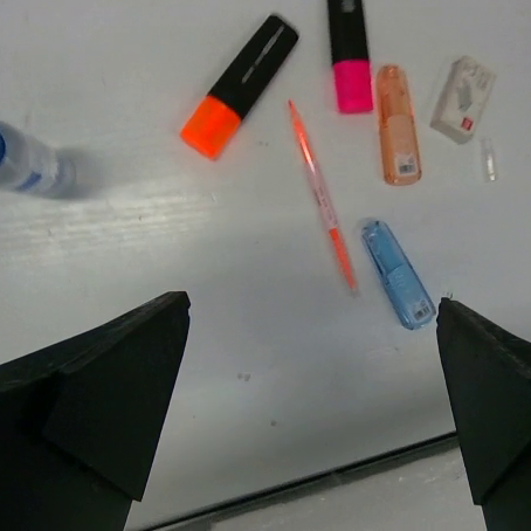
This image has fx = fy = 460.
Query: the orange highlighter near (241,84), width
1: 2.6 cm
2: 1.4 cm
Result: 1
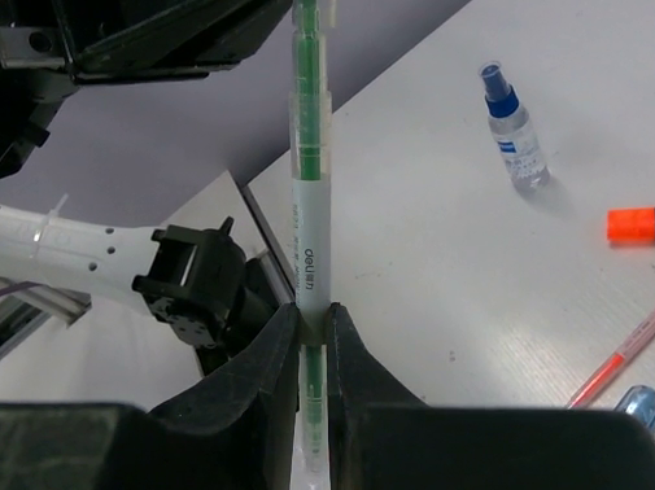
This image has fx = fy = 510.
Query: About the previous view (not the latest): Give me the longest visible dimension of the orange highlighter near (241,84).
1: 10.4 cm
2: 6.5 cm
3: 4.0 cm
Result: 1
